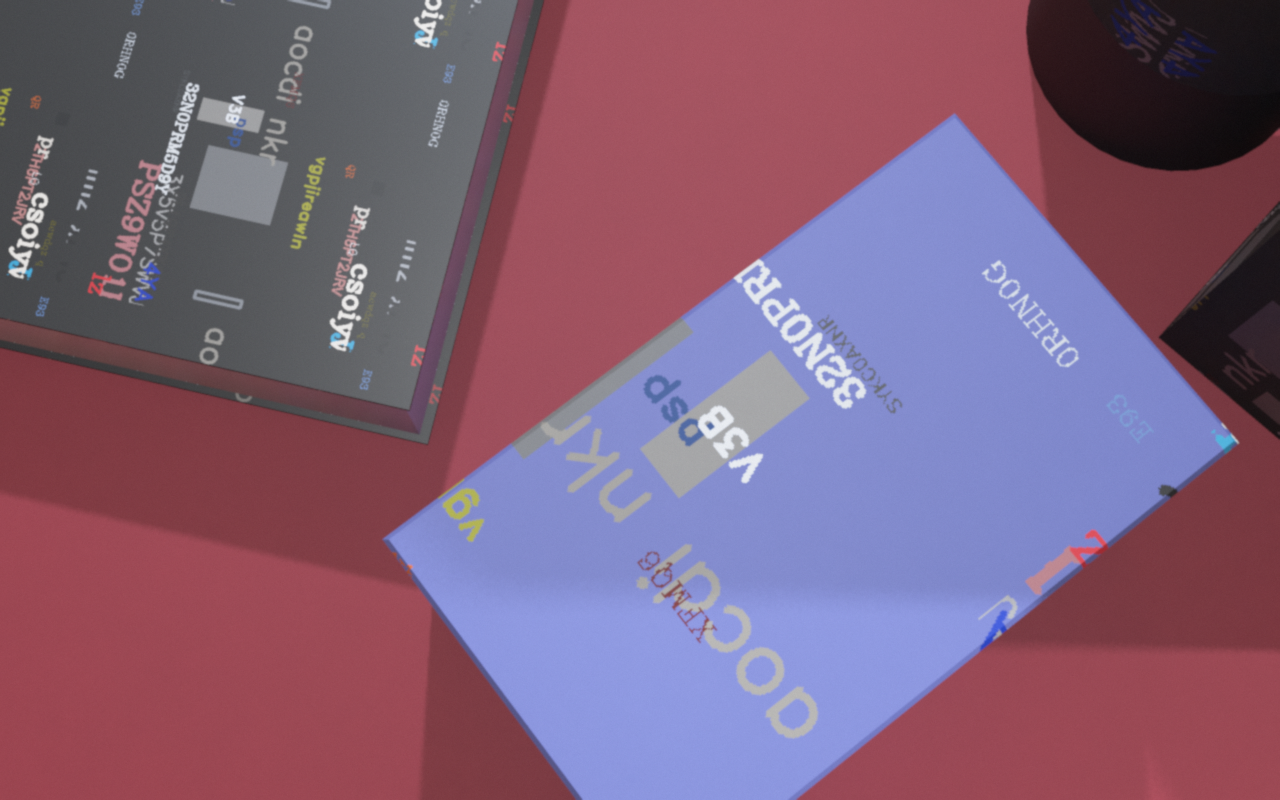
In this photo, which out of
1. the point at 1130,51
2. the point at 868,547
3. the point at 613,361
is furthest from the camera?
the point at 613,361

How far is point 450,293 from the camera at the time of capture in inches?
13.73

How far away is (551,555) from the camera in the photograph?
27.1 cm

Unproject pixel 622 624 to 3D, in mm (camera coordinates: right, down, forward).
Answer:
(-3, 34, 269)

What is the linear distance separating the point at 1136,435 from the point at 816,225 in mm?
60

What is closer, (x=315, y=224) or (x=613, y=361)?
(x=315, y=224)

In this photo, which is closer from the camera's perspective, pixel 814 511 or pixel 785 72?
pixel 814 511

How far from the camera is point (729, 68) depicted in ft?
1.211

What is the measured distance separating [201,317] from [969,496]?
0.144 metres

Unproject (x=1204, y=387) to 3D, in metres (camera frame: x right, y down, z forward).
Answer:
(0.114, -0.003, 0.354)

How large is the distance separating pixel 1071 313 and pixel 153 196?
168 millimetres

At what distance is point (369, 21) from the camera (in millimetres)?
337

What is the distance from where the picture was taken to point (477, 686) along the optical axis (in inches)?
13.38

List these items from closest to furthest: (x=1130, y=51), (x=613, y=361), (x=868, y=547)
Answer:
(x=868, y=547), (x=1130, y=51), (x=613, y=361)

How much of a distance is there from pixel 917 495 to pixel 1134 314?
107 mm

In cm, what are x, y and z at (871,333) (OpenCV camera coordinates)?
(3.7, -1.1, 28.0)

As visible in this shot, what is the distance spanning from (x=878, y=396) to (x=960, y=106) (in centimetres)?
11.3

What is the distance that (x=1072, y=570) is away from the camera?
27.1cm

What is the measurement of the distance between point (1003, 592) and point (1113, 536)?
20mm

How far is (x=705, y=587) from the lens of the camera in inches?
10.64

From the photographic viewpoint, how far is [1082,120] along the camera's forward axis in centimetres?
36.0

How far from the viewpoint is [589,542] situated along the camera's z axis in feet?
0.892
